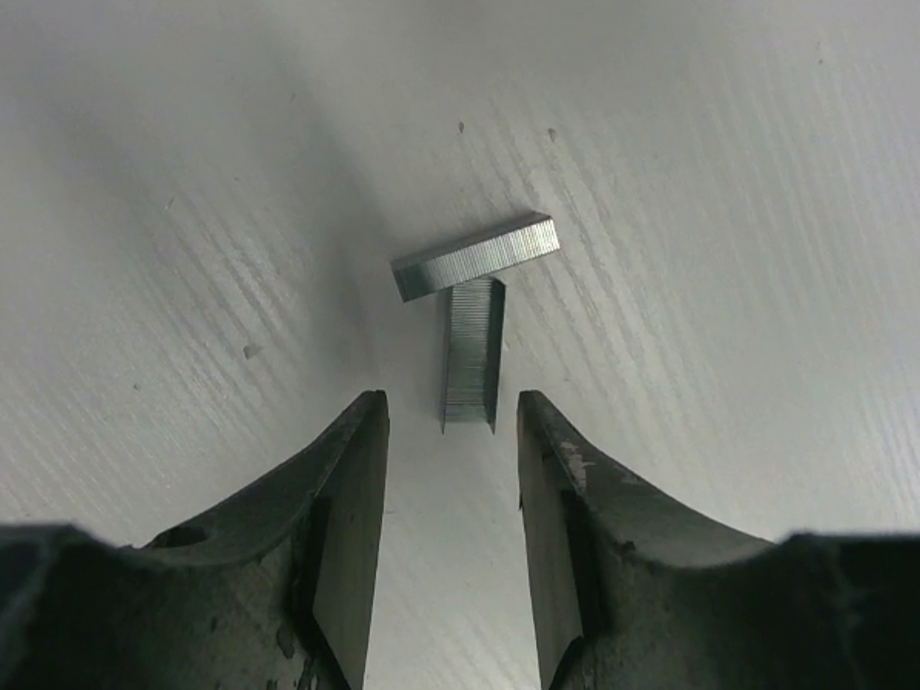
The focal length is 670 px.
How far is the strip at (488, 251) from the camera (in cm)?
14.9
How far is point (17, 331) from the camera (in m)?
0.15
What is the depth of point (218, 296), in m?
0.15
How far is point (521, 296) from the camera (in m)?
0.16
